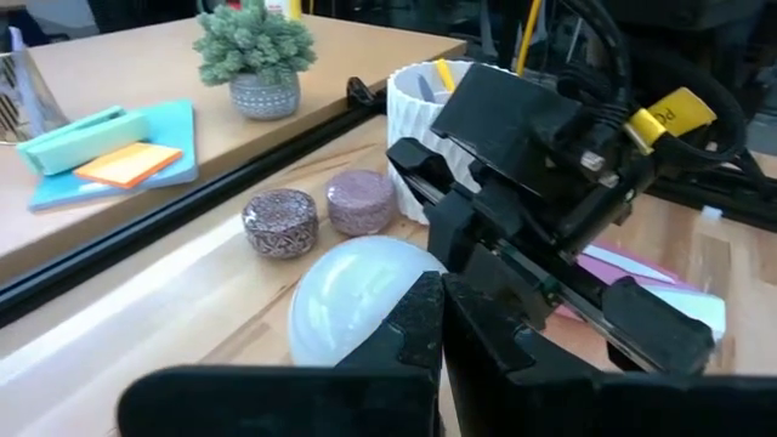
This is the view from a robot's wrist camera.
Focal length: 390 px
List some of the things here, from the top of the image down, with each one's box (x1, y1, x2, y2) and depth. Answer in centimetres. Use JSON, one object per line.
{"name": "potted succulent plant", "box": [194, 0, 316, 120], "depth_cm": 46.9}
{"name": "mesh pen holder", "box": [0, 49, 69, 146], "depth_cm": 49.6}
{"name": "white ribbed container", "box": [387, 61, 480, 225], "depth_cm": 31.5}
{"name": "blue notebook", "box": [29, 100, 198, 211], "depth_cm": 51.3}
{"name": "teal case", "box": [16, 107, 149, 176], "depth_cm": 42.3}
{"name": "orange sticky note pad", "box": [74, 142, 182, 188], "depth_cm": 42.1}
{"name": "purple patterned tin", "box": [327, 170, 397, 237], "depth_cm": 34.2}
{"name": "purple patterned tin", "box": [242, 189, 318, 259], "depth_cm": 31.7}

